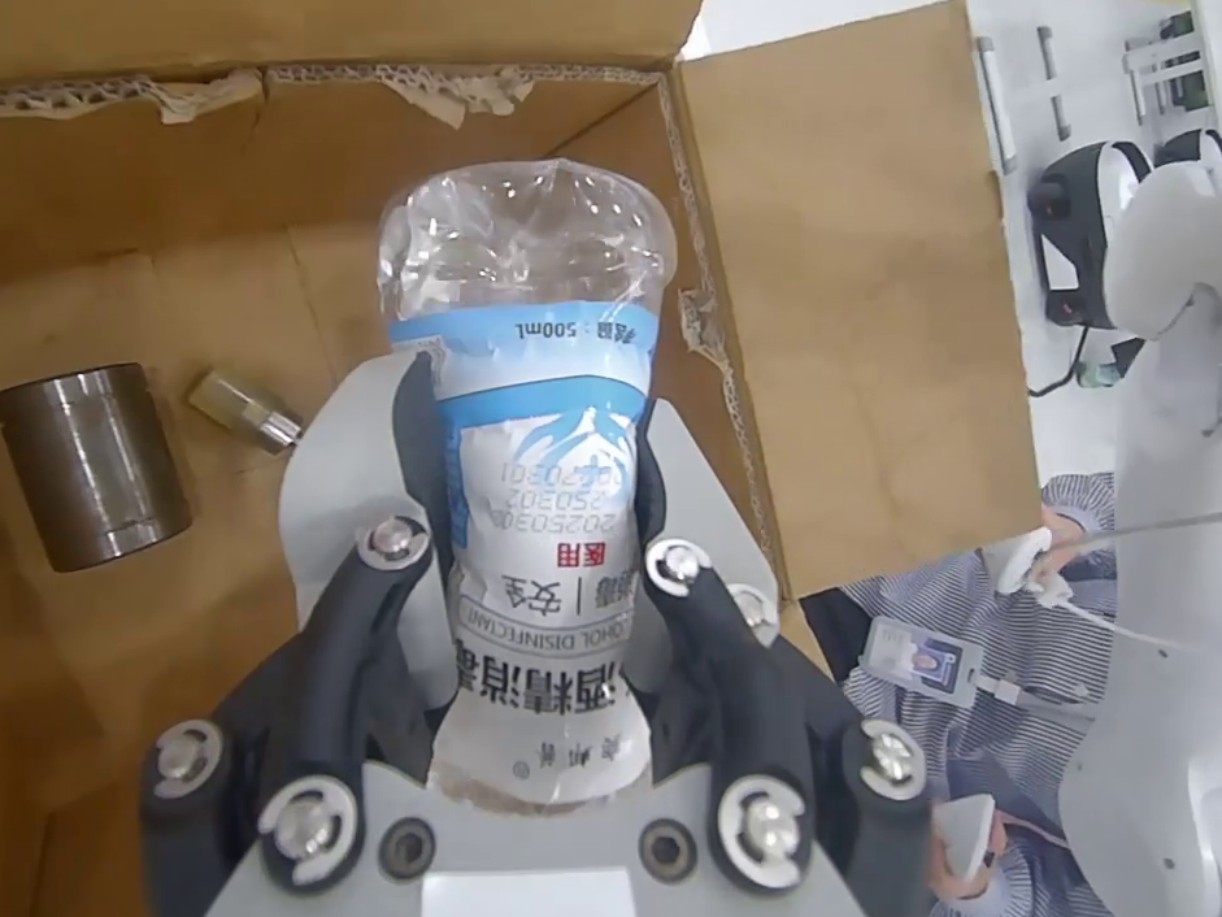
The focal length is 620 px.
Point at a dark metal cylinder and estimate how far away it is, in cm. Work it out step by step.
Position in the image: (90, 452)
Edge pixels: (63, 375), (123, 555)
Size in pixels = √((123 - 63)² + (555 - 375)²) = 190 px
Physical size ≈ 6.9 cm
Distance = focal length × physical size / size in pixels = 620 × 6.9 / 190 = 22.5 cm
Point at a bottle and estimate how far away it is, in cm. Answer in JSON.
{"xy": [527, 276], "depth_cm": 11.8}
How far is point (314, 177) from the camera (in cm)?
24.0
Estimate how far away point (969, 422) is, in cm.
26.2
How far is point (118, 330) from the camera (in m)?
0.269
